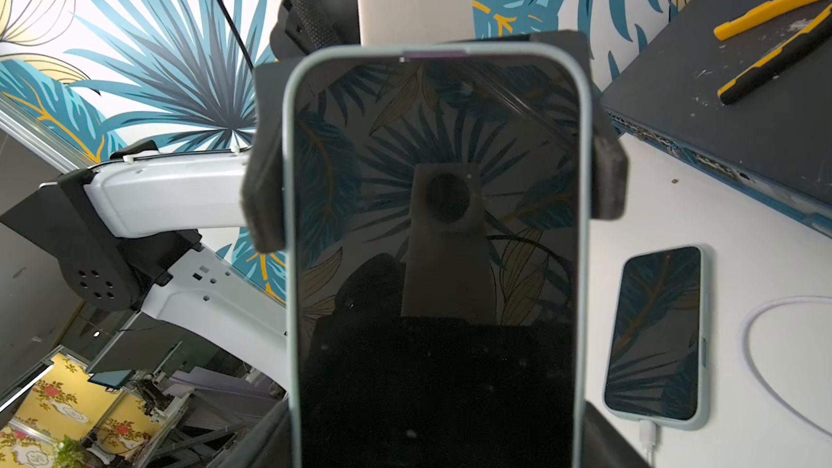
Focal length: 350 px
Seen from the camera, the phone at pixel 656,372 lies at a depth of 27.9 cm.
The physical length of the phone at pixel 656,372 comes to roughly 14.8 cm.
